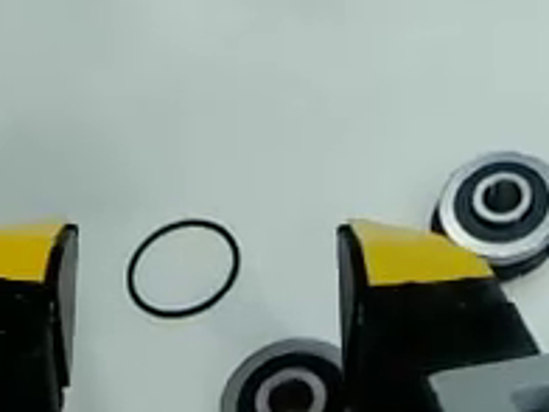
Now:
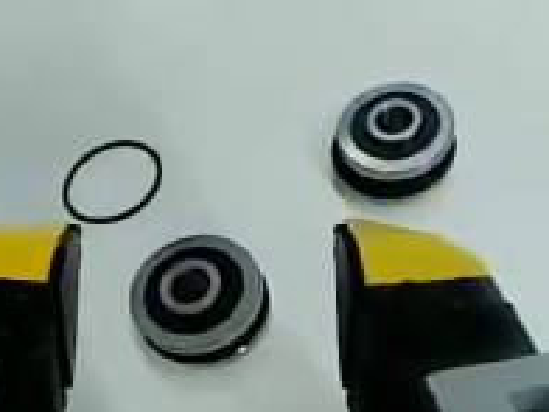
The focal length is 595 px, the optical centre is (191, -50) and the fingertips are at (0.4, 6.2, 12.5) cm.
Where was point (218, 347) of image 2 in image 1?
out of view
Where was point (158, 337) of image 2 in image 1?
out of view
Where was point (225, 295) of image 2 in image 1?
[329, 410]
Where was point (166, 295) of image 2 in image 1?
[263, 408]
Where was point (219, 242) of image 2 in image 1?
[318, 346]
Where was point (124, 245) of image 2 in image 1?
[207, 345]
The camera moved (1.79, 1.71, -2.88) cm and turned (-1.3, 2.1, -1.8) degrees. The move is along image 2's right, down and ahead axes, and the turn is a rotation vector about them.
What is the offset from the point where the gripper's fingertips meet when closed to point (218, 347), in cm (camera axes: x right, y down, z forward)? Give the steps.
Same point in image 1: out of view, so can't triangulate
Depth by eye ≈ 13.9 cm
Right of the camera ≈ 0.7 cm
Down from the camera ≈ 11.1 cm
Offset = (right, down, depth) − fingertips = (0.7, 11.1, 13.9) − (0.4, 6.2, 12.5) = (0.3, 4.9, 1.4) cm
Between the fingers? no
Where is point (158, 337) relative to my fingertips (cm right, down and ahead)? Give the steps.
Same point in image 1: out of view, so can't triangulate
Depth by eye ≈ 14.3 cm
Right of the camera ≈ -0.9 cm
Down from the camera ≈ 11.0 cm
Offset = (right, down, depth) − fingertips = (-0.9, 11.0, 14.3) − (0.4, 6.2, 12.5) = (-1.3, 4.8, 1.8) cm
Between the fingers? no
